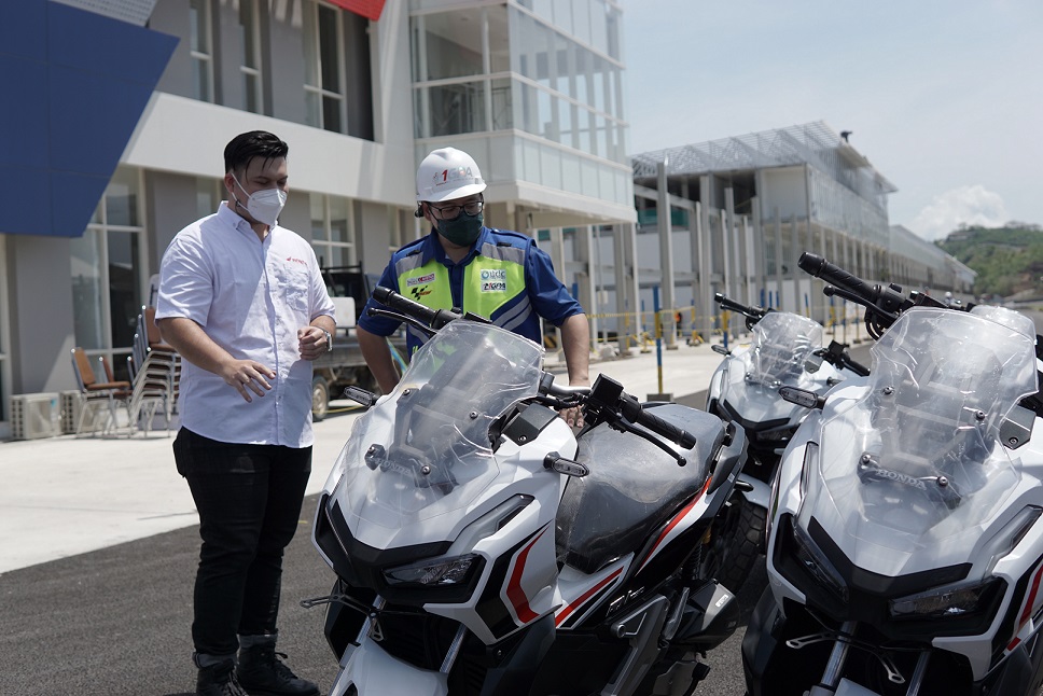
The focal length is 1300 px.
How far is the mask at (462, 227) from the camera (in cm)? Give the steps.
Endpoints: (436, 227), (482, 227)
Physical span ≈ 13.1 cm
Apparent span = 482 - 436 = 46 px
Distance = focal length · physical span / apparent span = 1300 · 13.1 / 46 = 370.2 cm
